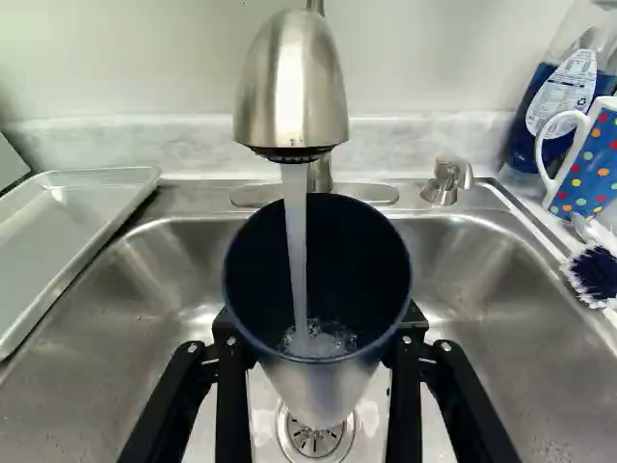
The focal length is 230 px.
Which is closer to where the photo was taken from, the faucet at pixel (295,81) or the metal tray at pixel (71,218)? It looks like the faucet is nearer.
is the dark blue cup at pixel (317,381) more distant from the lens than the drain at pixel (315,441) No.
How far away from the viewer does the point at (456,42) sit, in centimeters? Approximately 29.2 centimeters.
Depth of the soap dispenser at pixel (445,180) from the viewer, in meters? Maybe 0.305 meters.
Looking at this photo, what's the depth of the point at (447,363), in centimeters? Close to 10.7 centimeters.
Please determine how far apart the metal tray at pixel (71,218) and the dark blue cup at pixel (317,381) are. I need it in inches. Somewhere around 15.8 inches.
